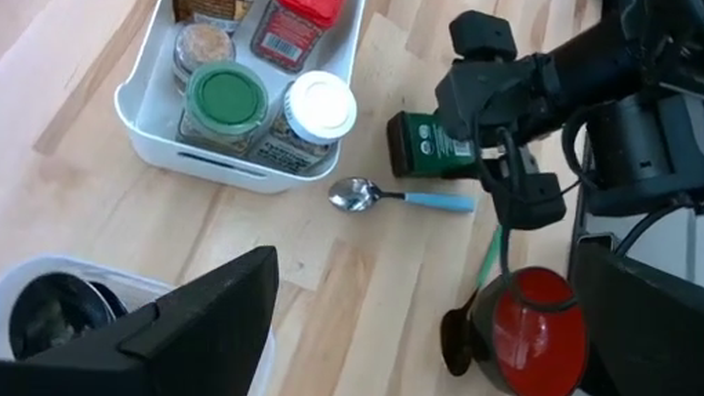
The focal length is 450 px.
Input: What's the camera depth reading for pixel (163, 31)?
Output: about 34.5 centimetres
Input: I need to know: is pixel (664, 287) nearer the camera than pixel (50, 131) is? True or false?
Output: true
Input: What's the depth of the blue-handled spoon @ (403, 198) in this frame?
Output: about 41.3 centimetres
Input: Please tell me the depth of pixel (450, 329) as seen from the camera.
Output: about 39.3 centimetres
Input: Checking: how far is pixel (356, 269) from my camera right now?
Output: about 38.5 centimetres
